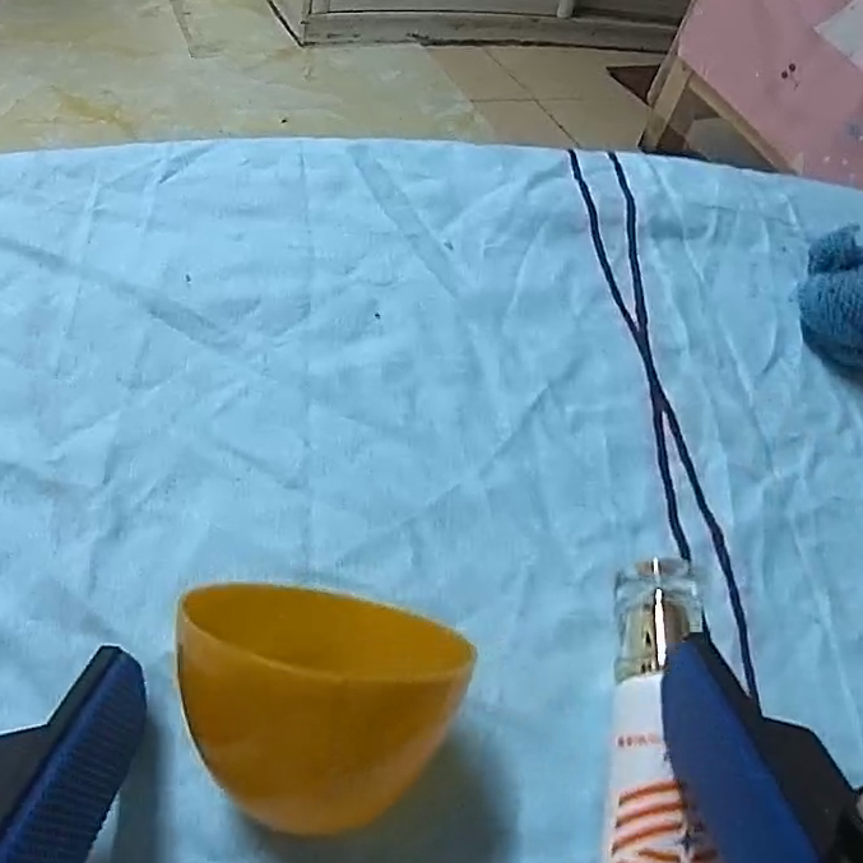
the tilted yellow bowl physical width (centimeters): 3.5
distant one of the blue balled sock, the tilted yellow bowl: blue balled sock
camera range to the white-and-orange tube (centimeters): 10.7
